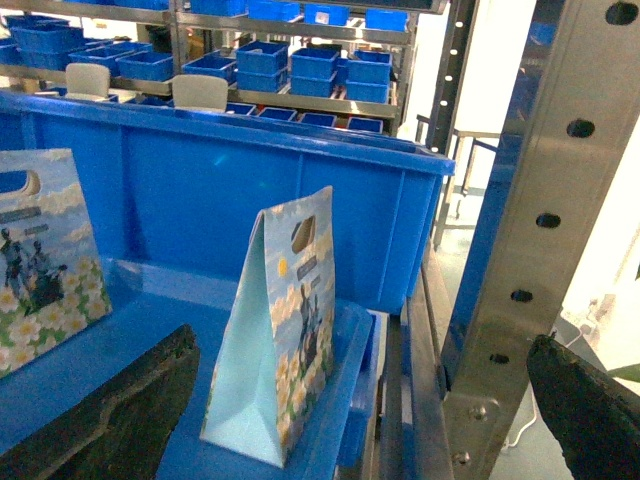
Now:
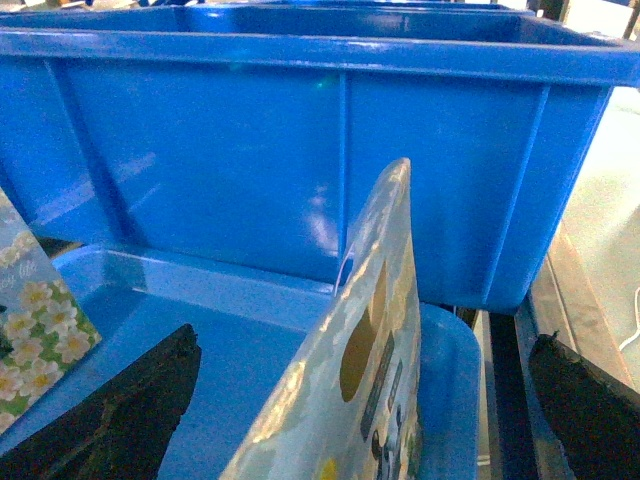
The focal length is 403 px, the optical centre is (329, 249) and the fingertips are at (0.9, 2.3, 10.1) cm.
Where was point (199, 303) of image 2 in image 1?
[179, 297]
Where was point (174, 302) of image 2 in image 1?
[160, 297]
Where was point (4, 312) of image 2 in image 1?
[65, 270]
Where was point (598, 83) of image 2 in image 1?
[427, 172]
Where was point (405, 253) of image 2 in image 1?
[326, 230]
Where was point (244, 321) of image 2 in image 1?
[211, 309]
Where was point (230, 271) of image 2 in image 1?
[208, 275]
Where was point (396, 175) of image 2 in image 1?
[324, 189]
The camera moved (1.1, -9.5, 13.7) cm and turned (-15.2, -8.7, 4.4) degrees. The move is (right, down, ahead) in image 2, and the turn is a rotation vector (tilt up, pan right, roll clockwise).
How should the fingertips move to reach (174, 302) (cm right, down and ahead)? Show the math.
In image 1: (160, 297)
Lens distortion: small
Corrected for the turn = (160, 297) rotated by (15.2, 8.7, -4.4) degrees = (228, 200)
Disparity in y = 200 - 302 = -102 px
Pixels from centre = 200 - 249 = -49 px
Depth = (focal length * move down - pixels from centre * move ahead) / disparity = (403 * (-9.5) - (-49) * 13.7) / (-102) = (-3828.5 - (-671.3)) / (-102) = -3157.2 / (-102) = 31.0 cm
Right of the camera = (x - centre x) * depth / focal length = (174 - 329) * 31.0 / 403 = -11.9 cm
Down from the camera = (y - centre y) * depth / focal length = (302 - 249) * 31.0 / 403 = 4.1 cm
From the fingertips = (right, down, depth) - fingertips = (-11.9, 4.1, 31.0) - (0.9, 2.3, 10.1) = (-12.8, 1.8, 20.9) cm
Between the fingers? no
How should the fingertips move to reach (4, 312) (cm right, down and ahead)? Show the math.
In image 1: (65, 270)
Lens distortion: small
Corrected for the turn = (65, 270) rotated by (15.2, 8.7, -4.4) degrees = (140, 181)
Disparity in x = 140 - 4 = 136 px
Pixels from centre = 140 - 329 = -189 px
Depth = (focal length * move right - pixels from centre * move ahead) / disparity = (403 * 1.1 - (-189) * 13.7) / 136 = (443.3 - (-2589.3)) / 136 = 3032.6 / 136 = 22.3 cm
Right of the camera ≈ -18.2 cm
Down from the camera ≈ 3.5 cm
From the fingertips = (right, down, depth) - fingertips = (-18.2, 3.5, 22.3) - (0.9, 2.3, 10.1) = (-19.1, 1.2, 12.2) cm
Between the fingers? no
